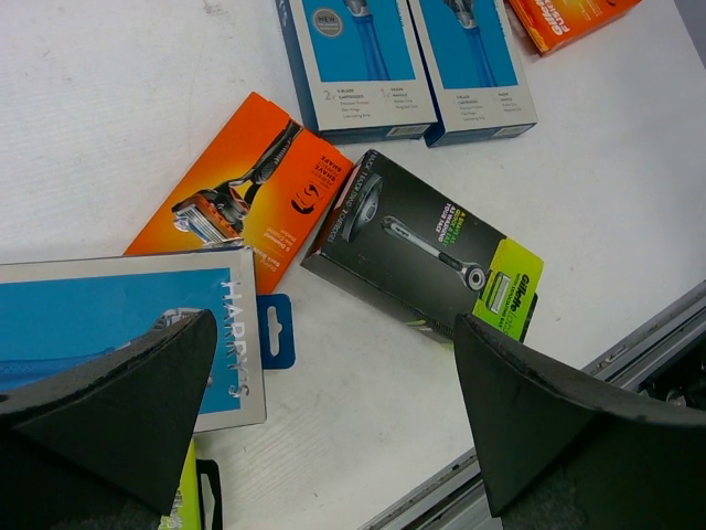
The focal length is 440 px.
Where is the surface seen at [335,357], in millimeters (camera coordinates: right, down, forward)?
(-12, 71, 355)

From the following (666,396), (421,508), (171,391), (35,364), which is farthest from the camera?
(666,396)

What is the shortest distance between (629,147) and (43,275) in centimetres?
59.6

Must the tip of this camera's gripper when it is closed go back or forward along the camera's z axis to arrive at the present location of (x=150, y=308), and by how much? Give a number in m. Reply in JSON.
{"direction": "forward", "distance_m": 0.113}

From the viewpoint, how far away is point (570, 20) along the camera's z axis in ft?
1.567

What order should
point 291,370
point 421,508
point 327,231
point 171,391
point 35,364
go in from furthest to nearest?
1. point 421,508
2. point 291,370
3. point 327,231
4. point 35,364
5. point 171,391

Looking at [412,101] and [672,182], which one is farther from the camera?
[672,182]

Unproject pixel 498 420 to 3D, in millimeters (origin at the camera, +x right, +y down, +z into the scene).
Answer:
(37, 37, 107)

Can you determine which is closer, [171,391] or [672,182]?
[171,391]

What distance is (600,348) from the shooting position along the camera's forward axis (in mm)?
452

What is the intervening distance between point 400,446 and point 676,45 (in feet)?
2.088

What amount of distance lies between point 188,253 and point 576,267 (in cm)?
38.9

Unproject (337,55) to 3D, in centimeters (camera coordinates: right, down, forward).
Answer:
(-1.1, -17.8, 35.9)

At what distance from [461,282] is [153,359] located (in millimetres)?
275

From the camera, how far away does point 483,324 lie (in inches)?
5.12

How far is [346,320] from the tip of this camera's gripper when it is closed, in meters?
0.215

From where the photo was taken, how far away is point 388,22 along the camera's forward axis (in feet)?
1.254

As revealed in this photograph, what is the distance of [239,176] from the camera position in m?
0.326

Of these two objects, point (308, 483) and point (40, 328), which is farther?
point (308, 483)

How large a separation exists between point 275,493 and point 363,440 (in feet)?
0.258

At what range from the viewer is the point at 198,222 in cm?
31.1

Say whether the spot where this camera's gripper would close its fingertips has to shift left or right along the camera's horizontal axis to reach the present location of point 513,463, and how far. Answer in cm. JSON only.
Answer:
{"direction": "right", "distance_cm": 4.2}

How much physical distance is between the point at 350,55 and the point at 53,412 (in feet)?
1.186

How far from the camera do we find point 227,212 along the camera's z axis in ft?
1.047

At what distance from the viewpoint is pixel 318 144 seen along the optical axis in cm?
35.0

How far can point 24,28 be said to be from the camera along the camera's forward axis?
314 millimetres

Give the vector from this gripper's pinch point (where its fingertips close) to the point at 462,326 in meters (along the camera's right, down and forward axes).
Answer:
(0.041, 0.001, -0.008)
